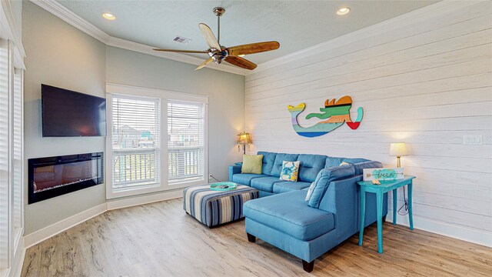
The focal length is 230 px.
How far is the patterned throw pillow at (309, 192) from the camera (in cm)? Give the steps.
Edge pixels: (314, 181), (306, 201)
Real size ≈ 24.9 cm
Apparent size = sqrt((314 - 306)^2 + (201 - 181)^2) = 22 px
Depth = focal length * real size / apparent size = 230 * 24.9 / 22 = 260.3 cm
